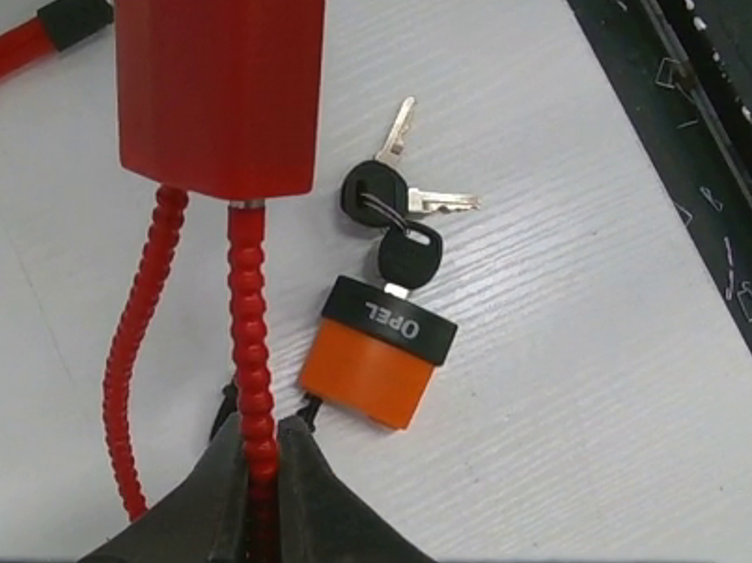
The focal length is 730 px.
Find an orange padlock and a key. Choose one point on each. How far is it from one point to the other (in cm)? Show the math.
Orange padlock: pixel (377, 349), depth ≈ 24.8 cm
Key: pixel (411, 254), depth ≈ 25.8 cm
Offset in the image plane ≈ 3.6 cm
Depth offset = 25.8 - 24.8 = 1.0 cm
Straight-line distance = √(offset in the image plane² + depth offset²) = √(3.6² + 1.0²) = 3.7 cm
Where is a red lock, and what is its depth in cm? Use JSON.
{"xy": [221, 27], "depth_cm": 8.8}
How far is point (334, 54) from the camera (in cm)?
28.2
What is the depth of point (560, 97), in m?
0.28
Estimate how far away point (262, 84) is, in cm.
9.0
